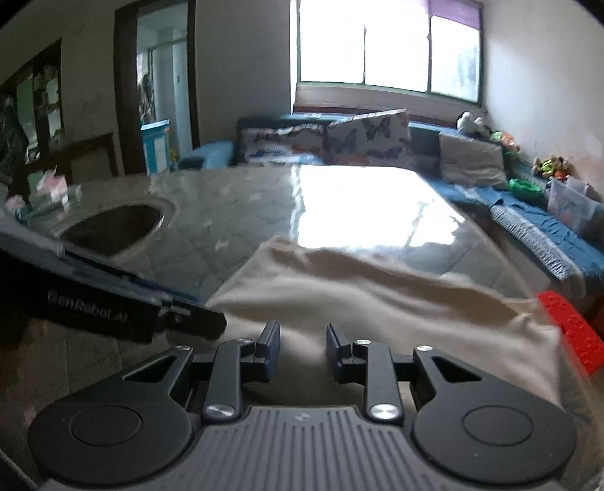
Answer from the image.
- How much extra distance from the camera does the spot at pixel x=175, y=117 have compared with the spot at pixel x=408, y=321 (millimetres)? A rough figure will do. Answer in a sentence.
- My estimate is 3502 millimeters.
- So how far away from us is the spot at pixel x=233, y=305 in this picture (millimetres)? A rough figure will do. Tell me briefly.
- Depth: 185 millimeters.
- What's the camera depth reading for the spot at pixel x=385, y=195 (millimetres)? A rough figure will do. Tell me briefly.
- Roughly 476 millimeters from the viewpoint.
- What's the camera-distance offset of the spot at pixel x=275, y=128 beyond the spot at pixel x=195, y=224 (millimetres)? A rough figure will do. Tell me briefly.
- by 1553 millimeters
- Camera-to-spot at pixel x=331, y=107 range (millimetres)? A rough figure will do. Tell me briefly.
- 2200 millimeters, roughly.
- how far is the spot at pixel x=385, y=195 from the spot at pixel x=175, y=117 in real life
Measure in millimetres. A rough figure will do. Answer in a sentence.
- It comes to 4432 millimeters.
